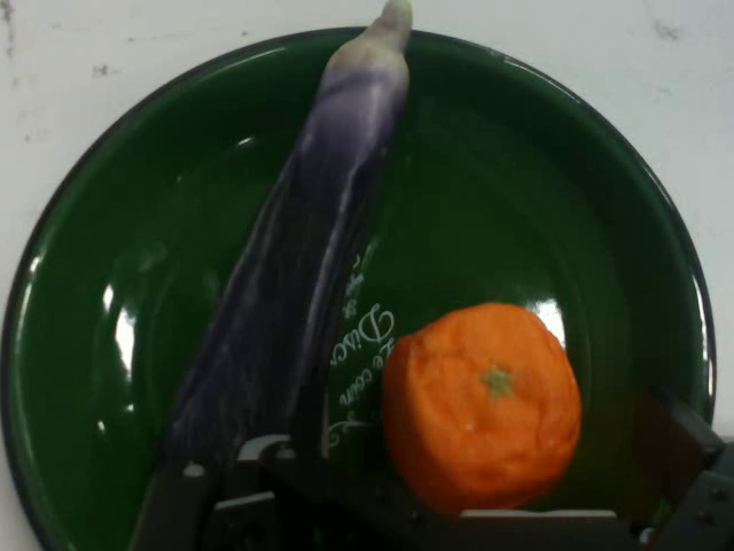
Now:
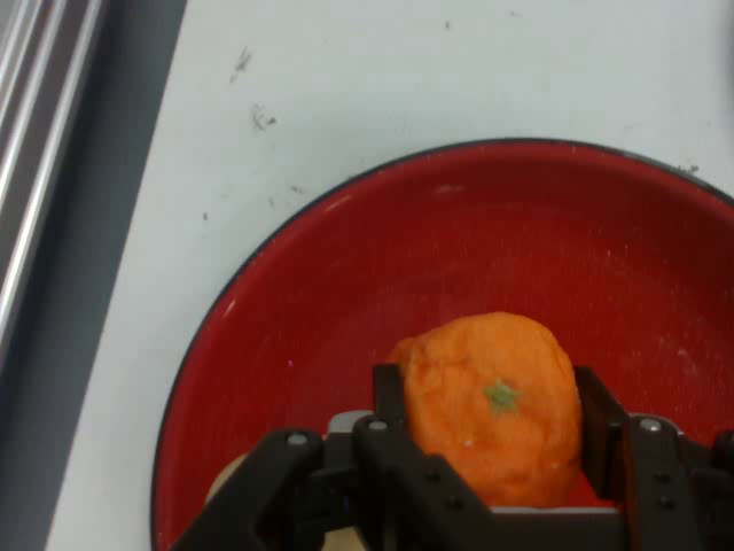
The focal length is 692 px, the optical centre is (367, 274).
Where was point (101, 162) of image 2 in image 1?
out of view
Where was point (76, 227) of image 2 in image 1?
out of view
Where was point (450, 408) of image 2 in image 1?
moved
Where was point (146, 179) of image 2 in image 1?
out of view
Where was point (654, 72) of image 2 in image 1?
out of view
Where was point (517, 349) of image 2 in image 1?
moved
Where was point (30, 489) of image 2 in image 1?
out of view
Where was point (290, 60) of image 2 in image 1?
out of view
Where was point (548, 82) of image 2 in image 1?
out of view
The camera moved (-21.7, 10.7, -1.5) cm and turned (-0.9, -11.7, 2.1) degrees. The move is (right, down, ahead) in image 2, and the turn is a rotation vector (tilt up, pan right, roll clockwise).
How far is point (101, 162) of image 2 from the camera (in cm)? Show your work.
Same point in image 1: out of view, so can't triangulate
Depth by eye ≈ 40.6 cm
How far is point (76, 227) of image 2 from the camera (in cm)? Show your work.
Same point in image 1: out of view, so can't triangulate
Depth by eye ≈ 39.7 cm
